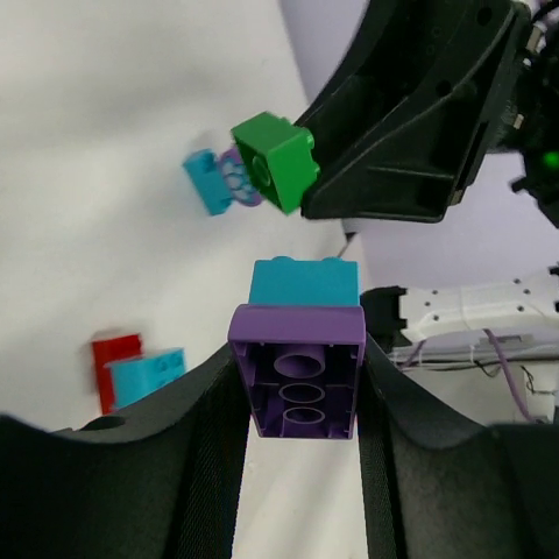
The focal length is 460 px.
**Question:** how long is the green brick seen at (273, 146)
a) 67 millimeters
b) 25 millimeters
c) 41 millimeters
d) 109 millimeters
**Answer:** c

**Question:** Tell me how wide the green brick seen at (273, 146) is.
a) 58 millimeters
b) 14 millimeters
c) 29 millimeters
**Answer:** c

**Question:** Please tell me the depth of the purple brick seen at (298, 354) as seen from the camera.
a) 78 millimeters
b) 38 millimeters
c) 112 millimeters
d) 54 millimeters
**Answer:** c

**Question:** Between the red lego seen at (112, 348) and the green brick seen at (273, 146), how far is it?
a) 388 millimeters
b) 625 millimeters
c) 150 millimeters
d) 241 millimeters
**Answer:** d

